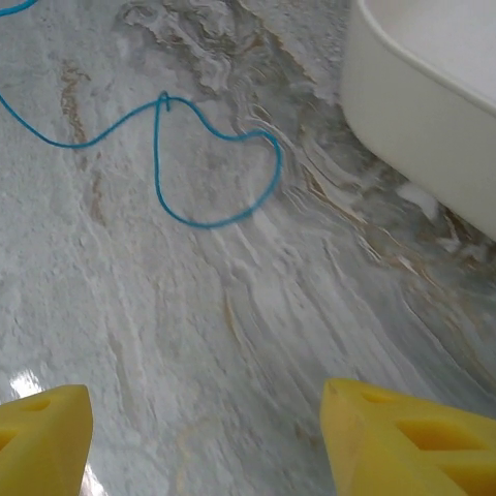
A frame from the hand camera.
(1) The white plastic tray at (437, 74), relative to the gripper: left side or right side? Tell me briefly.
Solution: Right, no doubt.
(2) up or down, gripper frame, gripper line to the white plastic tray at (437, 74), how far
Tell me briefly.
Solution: Nudge it 2.7 inches up.
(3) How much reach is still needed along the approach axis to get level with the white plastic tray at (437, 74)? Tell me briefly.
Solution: Something like 2.9 inches.
